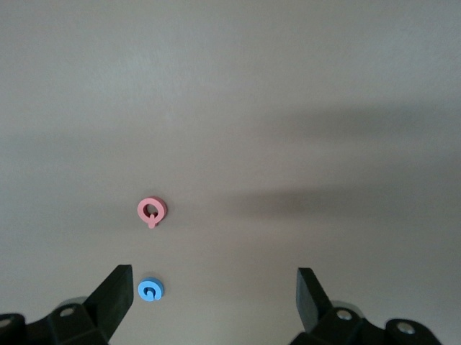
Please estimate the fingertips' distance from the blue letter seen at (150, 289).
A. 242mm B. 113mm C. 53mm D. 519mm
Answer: A. 242mm
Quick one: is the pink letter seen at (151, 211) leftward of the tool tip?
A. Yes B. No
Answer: A. Yes
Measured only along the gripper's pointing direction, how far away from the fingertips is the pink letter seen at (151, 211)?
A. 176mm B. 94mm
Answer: A. 176mm
